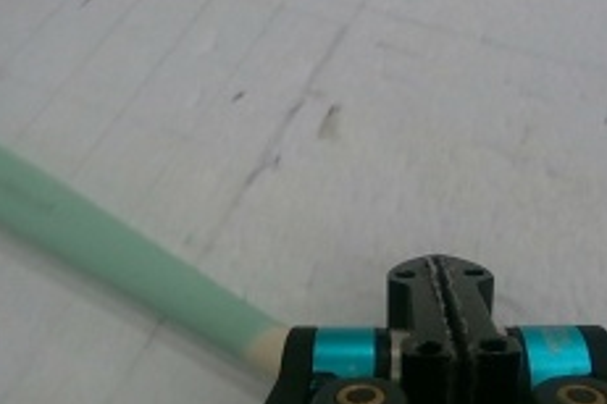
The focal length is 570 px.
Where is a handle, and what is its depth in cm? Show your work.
Location: (69, 229)
Opposite edges: (67, 262), (98, 208)
Size in pixels = √((98 - 67)² + (262 - 208)²) = 62 px
Physical size ≈ 1.4 cm
Distance = focal length × physical size / size in pixels = 570 × 1.4 / 62 = 12.9 cm
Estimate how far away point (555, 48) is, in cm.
14.4
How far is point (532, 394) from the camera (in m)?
0.07
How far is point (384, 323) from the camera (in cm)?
11.0
